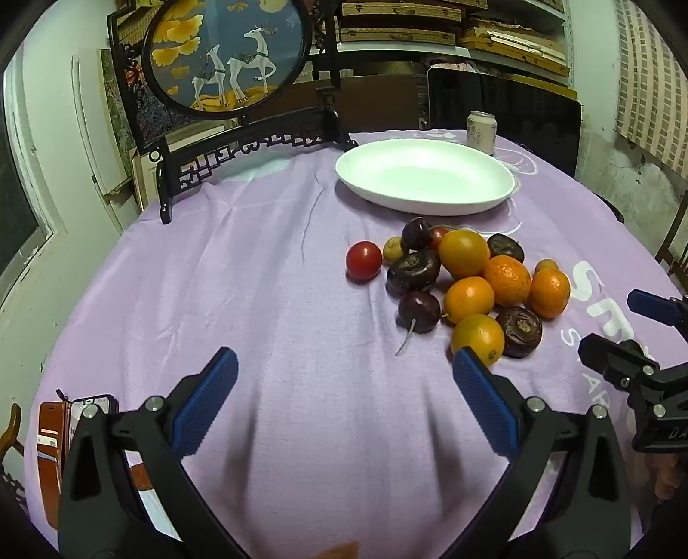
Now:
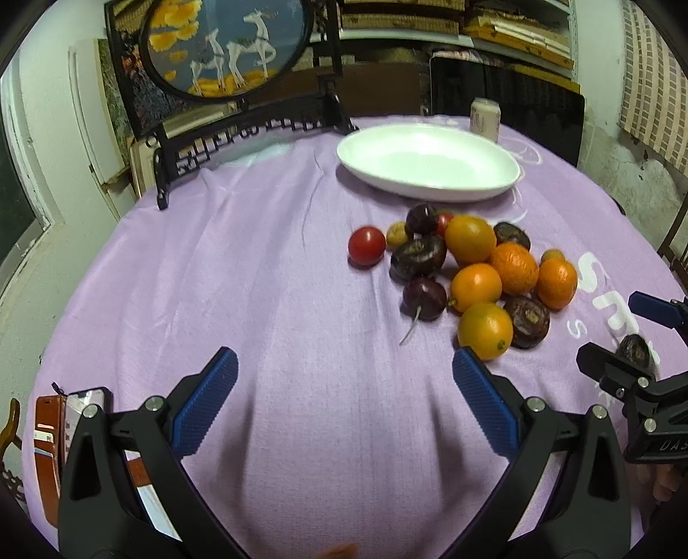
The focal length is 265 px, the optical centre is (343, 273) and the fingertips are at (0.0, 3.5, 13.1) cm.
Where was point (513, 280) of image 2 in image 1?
[505, 292]
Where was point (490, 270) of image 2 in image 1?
[483, 282]
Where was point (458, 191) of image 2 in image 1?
[454, 205]
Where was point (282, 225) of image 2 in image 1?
[282, 239]
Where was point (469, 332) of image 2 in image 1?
[462, 342]
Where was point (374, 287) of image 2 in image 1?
[371, 300]
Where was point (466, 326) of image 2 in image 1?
[459, 337]
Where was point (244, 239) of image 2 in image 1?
[245, 253]
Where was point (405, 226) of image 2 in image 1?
[400, 241]
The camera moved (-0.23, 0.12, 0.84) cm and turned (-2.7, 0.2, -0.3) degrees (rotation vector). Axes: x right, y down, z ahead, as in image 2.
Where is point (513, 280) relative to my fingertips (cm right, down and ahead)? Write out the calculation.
Same point in image 1: (505, 292)
Lens distortion: too large to triangulate
Estimated depth ≈ 16.4 cm
Right of the camera ≈ 12.4 cm
Down from the camera ≈ 0.5 cm
From the fingertips = (right, down, depth) - fingertips = (12.4, 0.5, 16.4) - (0.0, 3.5, 13.1) = (12.4, -3.0, 3.3) cm
Would the fingertips close on that exact spot? no
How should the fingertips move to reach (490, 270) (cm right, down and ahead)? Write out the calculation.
Same point in image 1: (483, 282)
Lens distortion: too large to triangulate
Estimated depth ≈ 16.4 cm
Right of the camera ≈ 10.2 cm
Down from the camera ≈ -0.2 cm
From the fingertips = (right, down, depth) - fingertips = (10.2, -0.2, 16.4) - (0.0, 3.5, 13.1) = (10.2, -3.7, 3.3) cm
Would the fingertips close on that exact spot? no
